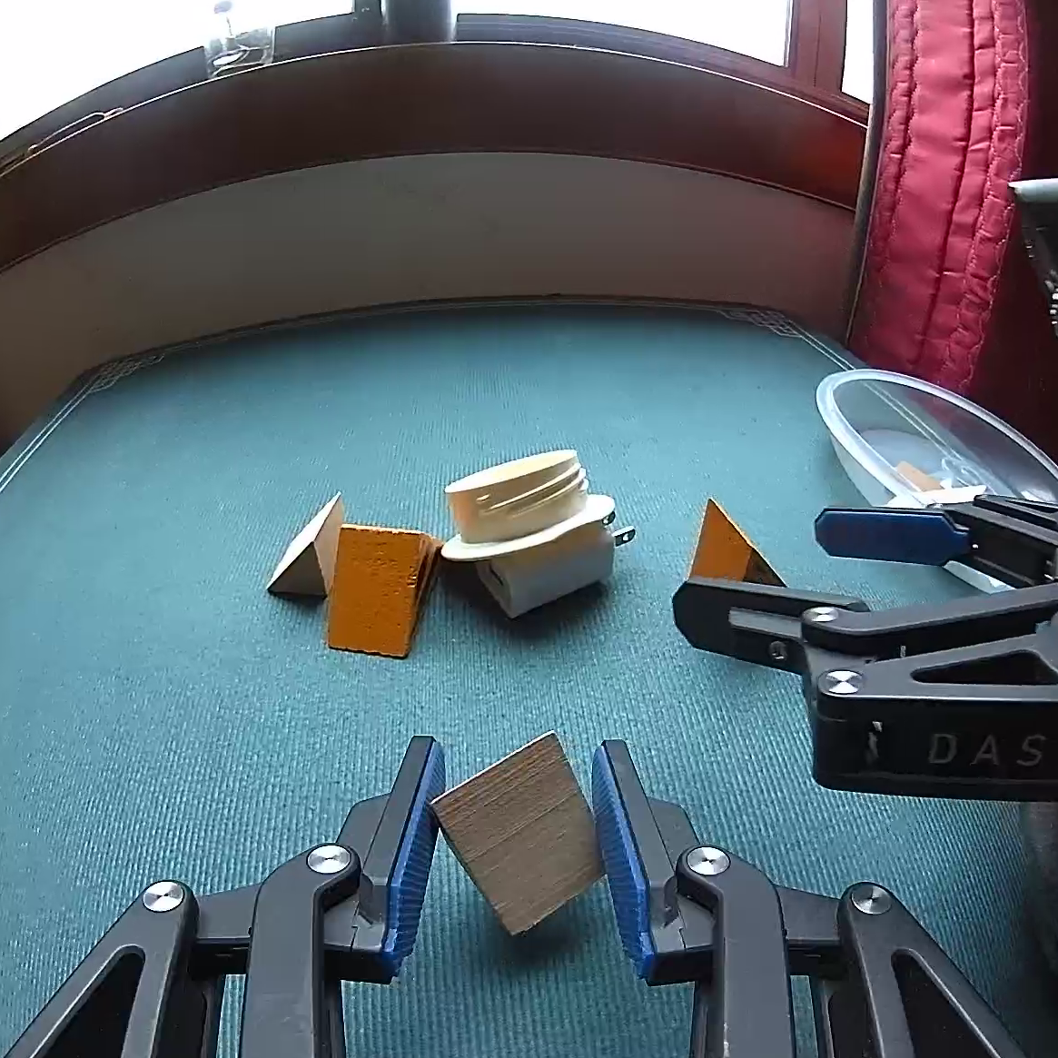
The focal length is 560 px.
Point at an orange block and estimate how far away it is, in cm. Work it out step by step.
Location: (384, 568)
Edges: (373, 653), (391, 529)
Apparent size = sqrt((391 - 373)^2 + (653 - 529)^2) = 125 px
Real size ≈ 4.2 cm
Distance from the camera = focal length * real size / apparent size = 560 * 4.2 / 125 = 18.8 cm
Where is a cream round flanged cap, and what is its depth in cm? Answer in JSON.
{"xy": [525, 502], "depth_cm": 18.2}
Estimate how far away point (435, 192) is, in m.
0.400
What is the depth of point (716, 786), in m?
0.152
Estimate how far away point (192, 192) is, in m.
0.343
